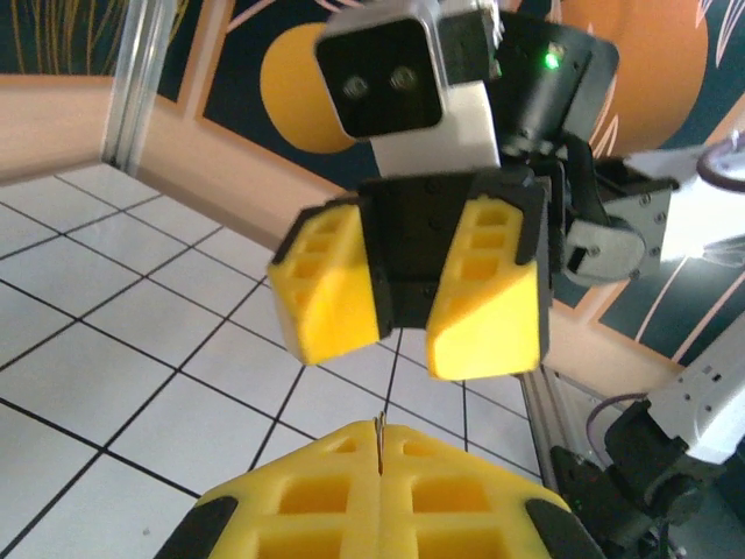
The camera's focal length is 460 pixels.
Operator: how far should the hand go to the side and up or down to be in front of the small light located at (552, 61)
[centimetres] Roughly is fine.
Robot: 8 centimetres to the right, then 7 centimetres up
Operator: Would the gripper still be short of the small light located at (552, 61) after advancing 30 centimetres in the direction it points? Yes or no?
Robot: no
